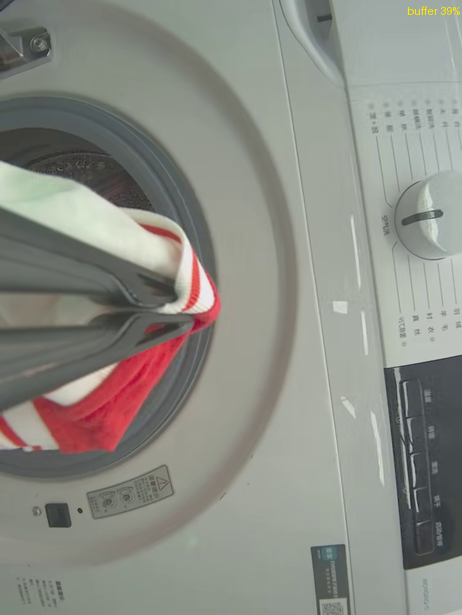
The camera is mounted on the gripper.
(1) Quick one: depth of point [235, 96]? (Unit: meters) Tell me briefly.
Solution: Around 0.22 m.
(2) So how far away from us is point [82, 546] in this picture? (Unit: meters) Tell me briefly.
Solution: Roughly 0.24 m.
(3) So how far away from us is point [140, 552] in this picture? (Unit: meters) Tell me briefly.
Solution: 0.22 m or so.
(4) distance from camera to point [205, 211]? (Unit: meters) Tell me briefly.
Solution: About 0.23 m from the camera.
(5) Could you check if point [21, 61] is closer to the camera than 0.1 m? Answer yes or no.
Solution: no
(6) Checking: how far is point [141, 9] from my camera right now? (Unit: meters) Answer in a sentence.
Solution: It's roughly 0.22 m from the lens.
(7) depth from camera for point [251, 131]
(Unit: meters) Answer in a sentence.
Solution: That's 0.22 m.
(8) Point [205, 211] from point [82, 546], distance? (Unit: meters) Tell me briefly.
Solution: About 0.28 m apart.
